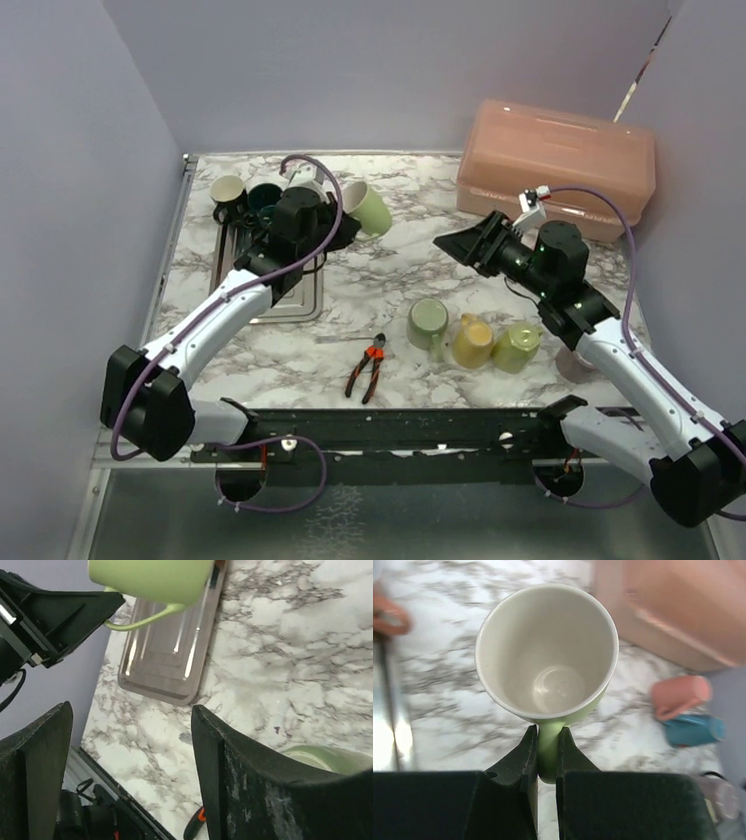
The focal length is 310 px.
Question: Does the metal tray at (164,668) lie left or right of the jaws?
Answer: right

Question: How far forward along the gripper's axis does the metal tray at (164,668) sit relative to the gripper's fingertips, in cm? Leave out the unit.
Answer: 30.2

